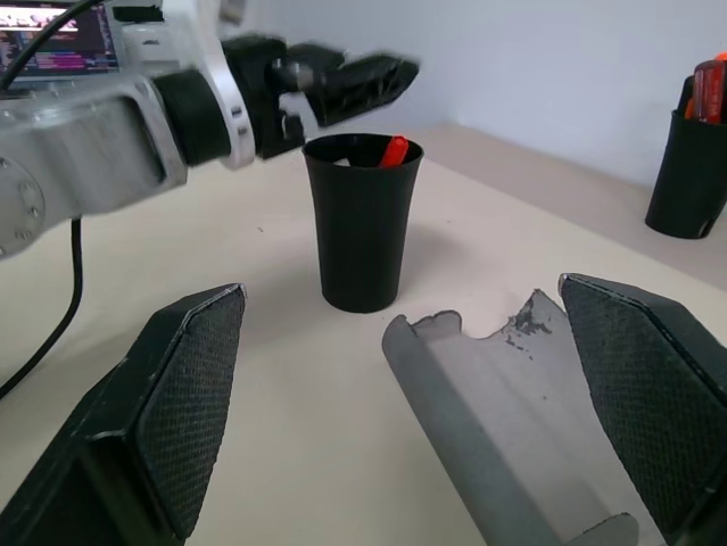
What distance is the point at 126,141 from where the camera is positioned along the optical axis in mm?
197

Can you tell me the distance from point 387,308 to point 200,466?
25.5 centimetres

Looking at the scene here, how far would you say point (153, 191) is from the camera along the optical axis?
0.21 m

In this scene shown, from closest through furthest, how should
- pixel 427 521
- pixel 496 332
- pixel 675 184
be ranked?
pixel 427 521
pixel 496 332
pixel 675 184

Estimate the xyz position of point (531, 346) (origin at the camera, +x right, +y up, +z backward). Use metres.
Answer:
(0.108, -0.047, -0.289)

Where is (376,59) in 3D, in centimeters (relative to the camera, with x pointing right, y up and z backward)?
(0.7, 11.2, -23.4)

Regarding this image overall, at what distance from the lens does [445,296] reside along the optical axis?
0.34 metres

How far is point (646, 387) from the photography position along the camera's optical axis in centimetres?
7.2

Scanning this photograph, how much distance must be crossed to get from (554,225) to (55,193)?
16.72 inches

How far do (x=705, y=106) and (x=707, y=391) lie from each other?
463mm

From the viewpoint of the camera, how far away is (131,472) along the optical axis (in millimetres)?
57

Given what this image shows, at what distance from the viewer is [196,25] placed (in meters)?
0.20

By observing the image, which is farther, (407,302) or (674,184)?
(674,184)

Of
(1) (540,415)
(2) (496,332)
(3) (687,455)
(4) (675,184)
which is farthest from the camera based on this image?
(4) (675,184)

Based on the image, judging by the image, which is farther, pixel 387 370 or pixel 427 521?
pixel 387 370

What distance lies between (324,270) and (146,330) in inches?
9.63

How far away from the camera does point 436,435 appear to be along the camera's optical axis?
0.23 m

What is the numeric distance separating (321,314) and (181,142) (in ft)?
0.50

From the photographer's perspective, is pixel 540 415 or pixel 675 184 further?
pixel 675 184

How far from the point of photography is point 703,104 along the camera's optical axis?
406 millimetres

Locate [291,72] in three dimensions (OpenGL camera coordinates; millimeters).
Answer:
(-35, 99, -221)

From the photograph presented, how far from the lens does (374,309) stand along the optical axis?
0.32 metres
